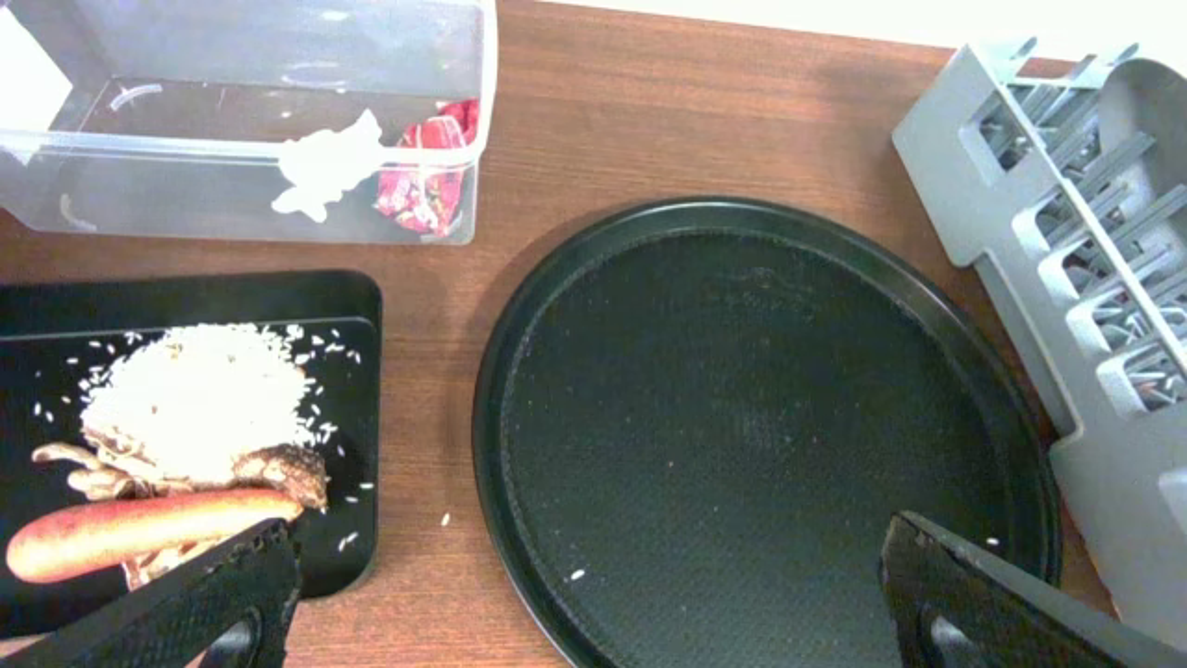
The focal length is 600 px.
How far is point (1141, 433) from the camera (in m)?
0.347
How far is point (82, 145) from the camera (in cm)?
32.0
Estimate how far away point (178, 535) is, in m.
0.290
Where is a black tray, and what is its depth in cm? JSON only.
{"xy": [744, 396], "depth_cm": 39.9}
